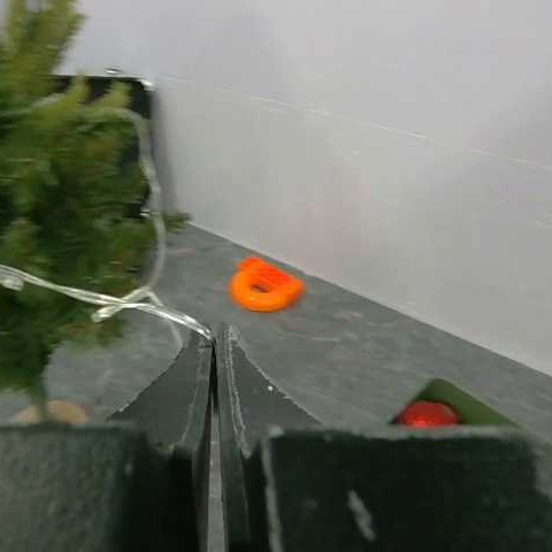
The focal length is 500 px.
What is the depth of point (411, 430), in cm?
3.4
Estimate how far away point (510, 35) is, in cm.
49.0
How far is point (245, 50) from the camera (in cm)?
66.8
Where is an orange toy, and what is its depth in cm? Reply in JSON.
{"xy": [265, 288], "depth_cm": 69.9}
